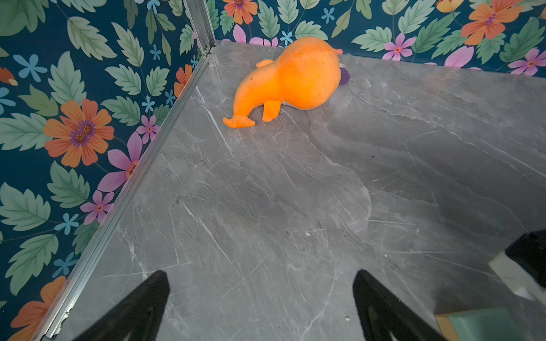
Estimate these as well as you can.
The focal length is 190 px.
Query: Teleop check: in the wrist view, should I jog up or down to line up with the orange plush toy @ (296, 81), and how far?
Result: up by 7 centimeters
Query: fingertips to the orange plush toy @ (296, 81), forward component along the tool axis only?
Result: around 29 centimeters
Query: Which direction, left or right, aligns the end effector with the orange plush toy @ (296, 81)?
Result: right
